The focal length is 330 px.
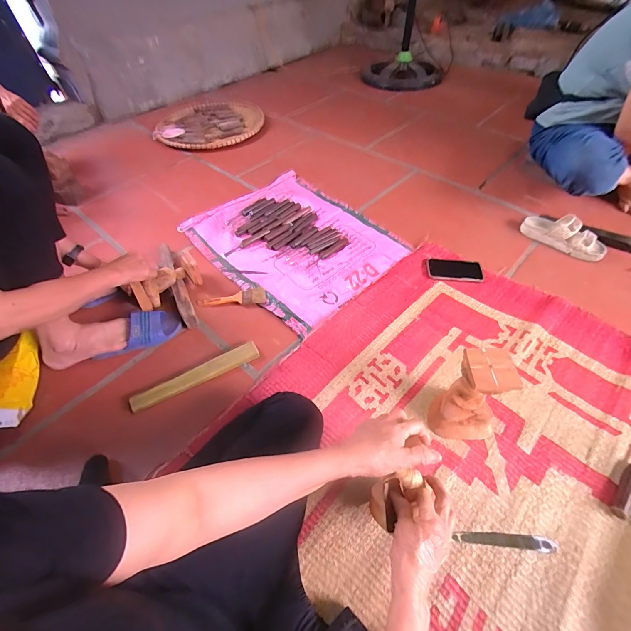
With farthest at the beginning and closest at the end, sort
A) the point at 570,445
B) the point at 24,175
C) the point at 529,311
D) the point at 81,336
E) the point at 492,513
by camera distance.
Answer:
the point at 529,311 → the point at 81,336 → the point at 570,445 → the point at 492,513 → the point at 24,175

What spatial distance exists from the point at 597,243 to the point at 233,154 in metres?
1.305

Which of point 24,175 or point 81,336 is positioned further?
point 81,336

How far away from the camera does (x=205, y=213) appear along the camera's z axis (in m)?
1.091

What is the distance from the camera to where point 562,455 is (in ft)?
2.033

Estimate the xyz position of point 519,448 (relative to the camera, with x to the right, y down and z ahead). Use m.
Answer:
(0.394, 0.257, 0.632)

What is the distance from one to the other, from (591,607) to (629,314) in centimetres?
65.9

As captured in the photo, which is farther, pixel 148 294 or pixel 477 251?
pixel 477 251

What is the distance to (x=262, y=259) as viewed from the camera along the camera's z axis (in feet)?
3.178

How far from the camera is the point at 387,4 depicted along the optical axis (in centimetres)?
200.8

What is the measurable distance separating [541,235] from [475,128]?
72.2 cm

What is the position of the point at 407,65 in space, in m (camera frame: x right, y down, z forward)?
(0.476, -1.292, 1.688)

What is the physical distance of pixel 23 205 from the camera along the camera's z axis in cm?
48.9

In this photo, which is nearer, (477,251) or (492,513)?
(492,513)

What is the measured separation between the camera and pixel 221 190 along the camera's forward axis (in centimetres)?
117.2

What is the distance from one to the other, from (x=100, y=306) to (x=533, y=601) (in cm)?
106.1

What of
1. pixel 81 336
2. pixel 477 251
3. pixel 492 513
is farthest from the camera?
pixel 477 251

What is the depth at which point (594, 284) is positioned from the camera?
87.8 centimetres

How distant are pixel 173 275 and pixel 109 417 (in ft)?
1.141

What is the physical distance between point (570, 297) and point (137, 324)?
1088 mm

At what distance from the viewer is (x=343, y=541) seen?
547mm

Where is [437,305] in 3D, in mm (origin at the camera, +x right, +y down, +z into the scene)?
(314, -25, 841)

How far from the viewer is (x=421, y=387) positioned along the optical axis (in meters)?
0.717
